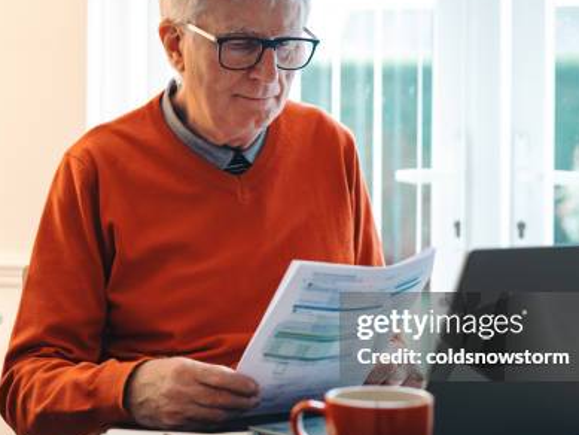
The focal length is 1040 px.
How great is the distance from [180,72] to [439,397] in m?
0.89

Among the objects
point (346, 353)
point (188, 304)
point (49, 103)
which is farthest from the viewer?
point (49, 103)

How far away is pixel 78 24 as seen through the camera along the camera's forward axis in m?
2.79

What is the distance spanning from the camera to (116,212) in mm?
1526

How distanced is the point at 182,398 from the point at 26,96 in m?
1.85

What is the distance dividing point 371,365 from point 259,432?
27 centimetres

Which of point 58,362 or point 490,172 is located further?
point 490,172

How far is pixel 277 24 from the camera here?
1.51 m

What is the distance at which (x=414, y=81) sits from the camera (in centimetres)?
294

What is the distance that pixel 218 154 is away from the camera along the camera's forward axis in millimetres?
1590

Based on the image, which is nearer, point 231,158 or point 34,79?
point 231,158

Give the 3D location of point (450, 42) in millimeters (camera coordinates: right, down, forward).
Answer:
(445, -484, 2907)

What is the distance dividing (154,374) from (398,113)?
6.15 feet

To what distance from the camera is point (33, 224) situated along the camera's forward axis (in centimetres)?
282

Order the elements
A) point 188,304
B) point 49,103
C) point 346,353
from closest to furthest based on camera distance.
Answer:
point 346,353, point 188,304, point 49,103

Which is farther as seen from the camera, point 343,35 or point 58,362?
point 343,35

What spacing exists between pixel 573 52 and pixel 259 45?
157 centimetres

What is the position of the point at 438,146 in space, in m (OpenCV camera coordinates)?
(0.41, -0.20, 2.90)

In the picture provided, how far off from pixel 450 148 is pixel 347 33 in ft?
1.42

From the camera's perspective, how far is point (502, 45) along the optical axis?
9.36 feet

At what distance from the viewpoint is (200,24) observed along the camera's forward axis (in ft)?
5.06

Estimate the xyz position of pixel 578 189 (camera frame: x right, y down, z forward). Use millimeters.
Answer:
(779, -74, 2836)

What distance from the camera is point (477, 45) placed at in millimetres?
2875
